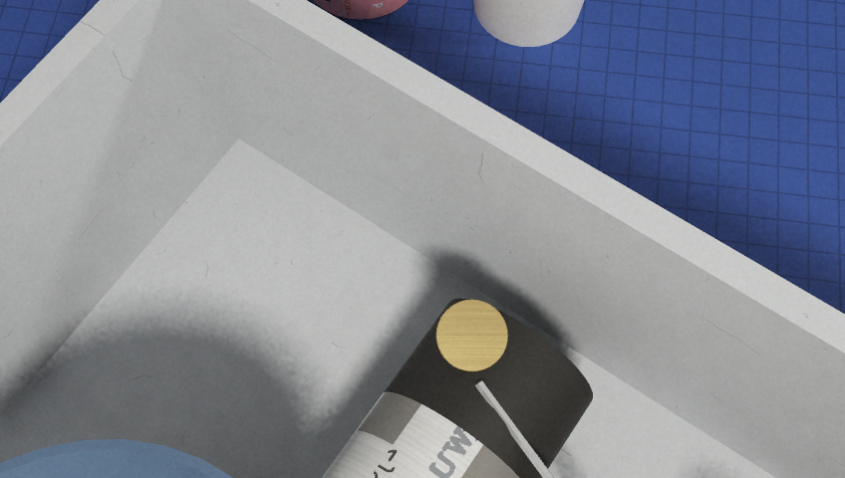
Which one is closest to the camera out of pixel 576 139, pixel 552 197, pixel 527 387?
pixel 552 197

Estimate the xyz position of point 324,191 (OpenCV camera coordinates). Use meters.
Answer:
(-0.039, -0.019, 0.445)

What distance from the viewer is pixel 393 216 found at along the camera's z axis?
1.377 ft

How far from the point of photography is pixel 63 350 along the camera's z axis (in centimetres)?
42.0

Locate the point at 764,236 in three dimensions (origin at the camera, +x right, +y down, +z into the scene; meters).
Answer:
(0.136, -0.001, 0.439)

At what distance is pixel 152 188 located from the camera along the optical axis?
41.6cm

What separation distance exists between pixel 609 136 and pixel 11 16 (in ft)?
0.87

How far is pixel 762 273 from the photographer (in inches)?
11.96

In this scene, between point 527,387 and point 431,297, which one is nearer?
point 527,387

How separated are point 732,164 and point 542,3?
4.01 inches

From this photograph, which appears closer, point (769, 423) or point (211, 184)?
point (769, 423)

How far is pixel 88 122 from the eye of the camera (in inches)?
13.98

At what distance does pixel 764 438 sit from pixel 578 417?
0.210ft

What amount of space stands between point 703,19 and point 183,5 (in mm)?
232

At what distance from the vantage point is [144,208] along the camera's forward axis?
16.49 inches

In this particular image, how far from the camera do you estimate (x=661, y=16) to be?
481mm

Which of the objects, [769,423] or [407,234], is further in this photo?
[407,234]

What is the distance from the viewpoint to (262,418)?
409 millimetres

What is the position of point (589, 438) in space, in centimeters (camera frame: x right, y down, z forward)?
(6.1, 7.3, 40.4)

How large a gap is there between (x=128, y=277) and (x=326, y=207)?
82 mm

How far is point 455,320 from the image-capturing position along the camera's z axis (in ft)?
1.16

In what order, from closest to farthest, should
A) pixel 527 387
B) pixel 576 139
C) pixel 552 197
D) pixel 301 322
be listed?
pixel 552 197, pixel 527 387, pixel 301 322, pixel 576 139

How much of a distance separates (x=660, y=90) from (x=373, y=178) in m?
0.14
